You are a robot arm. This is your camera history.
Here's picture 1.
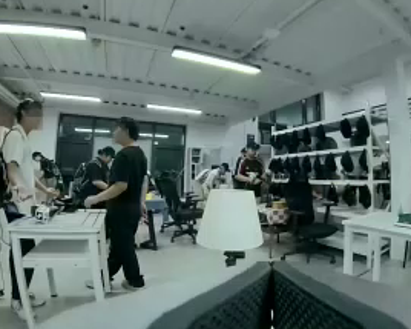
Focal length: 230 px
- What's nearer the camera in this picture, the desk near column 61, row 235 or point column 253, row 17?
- the desk near column 61, row 235
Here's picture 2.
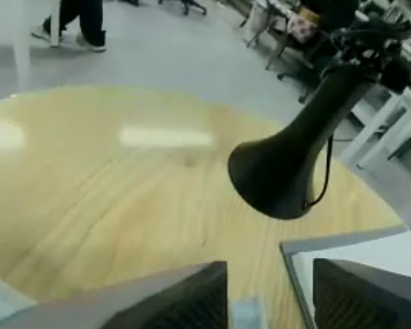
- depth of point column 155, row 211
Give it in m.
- about 0.18 m
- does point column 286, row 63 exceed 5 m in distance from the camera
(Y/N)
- N
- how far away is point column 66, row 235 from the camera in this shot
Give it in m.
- about 0.15 m
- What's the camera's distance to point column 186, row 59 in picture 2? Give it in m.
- about 1.94 m
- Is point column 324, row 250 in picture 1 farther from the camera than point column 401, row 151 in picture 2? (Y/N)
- Y
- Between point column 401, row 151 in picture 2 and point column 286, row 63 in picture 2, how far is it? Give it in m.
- about 1.81 m
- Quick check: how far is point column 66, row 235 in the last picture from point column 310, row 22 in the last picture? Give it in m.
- about 2.47 m
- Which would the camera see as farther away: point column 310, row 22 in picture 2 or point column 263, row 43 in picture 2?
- point column 263, row 43 in picture 2
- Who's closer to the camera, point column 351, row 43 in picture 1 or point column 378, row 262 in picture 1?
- point column 378, row 262 in picture 1
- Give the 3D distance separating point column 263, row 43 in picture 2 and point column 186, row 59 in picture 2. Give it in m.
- about 1.58 m
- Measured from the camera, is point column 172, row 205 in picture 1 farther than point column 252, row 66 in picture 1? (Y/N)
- Y
